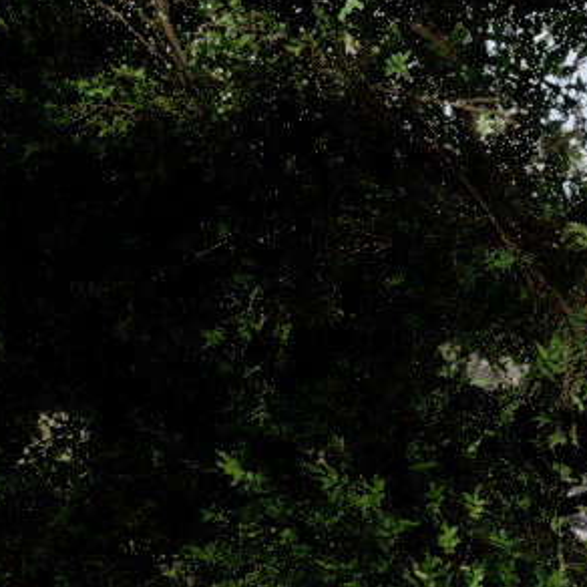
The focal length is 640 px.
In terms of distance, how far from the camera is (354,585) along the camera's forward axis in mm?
1950

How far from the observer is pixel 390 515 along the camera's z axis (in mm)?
1860

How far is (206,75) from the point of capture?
2.84m

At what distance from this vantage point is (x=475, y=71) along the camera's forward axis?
255 centimetres

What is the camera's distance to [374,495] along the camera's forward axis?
1.85 meters
